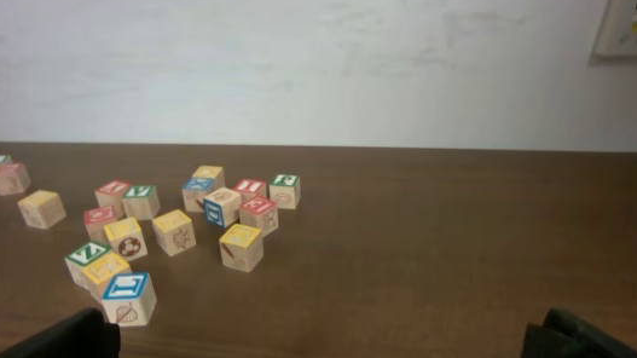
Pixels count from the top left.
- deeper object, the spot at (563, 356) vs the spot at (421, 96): The spot at (421, 96).
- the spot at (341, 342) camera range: 11.6 inches.
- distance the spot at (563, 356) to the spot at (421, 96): 21.4 inches.
